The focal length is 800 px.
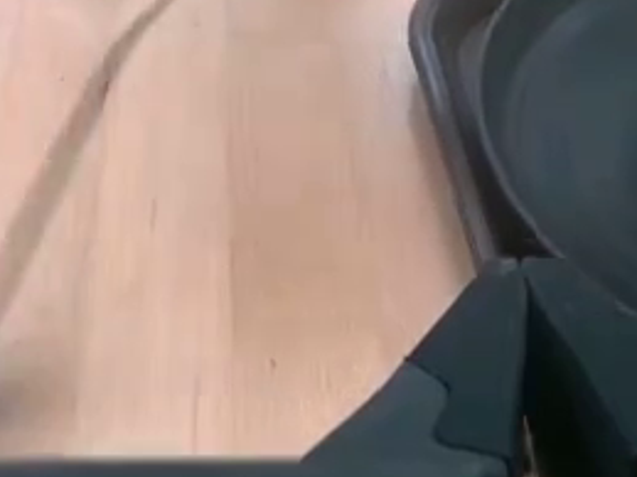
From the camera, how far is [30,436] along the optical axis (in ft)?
0.853

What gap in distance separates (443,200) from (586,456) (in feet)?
0.745

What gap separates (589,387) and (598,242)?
20.3 centimetres

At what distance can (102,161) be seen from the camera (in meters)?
0.329

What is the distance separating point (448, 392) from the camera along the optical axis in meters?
0.067

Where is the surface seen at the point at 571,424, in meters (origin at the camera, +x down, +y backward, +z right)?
(0.019, -0.079, 0.025)

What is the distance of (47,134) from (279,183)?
100 millimetres

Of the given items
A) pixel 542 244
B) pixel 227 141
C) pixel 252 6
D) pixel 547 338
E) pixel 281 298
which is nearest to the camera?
pixel 547 338

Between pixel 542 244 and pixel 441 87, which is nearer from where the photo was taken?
pixel 542 244

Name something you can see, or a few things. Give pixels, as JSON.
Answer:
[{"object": "tray", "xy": [453, 72]}]

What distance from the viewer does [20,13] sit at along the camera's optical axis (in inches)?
15.53

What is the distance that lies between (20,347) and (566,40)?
232mm

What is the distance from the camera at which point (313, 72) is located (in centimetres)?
35.0

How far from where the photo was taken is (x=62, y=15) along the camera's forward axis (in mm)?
391

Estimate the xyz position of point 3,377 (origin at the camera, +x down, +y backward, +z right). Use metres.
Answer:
(0.042, -0.274, -0.096)

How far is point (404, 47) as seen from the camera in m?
0.355

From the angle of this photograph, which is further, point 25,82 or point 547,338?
point 25,82

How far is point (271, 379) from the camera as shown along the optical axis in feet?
0.857
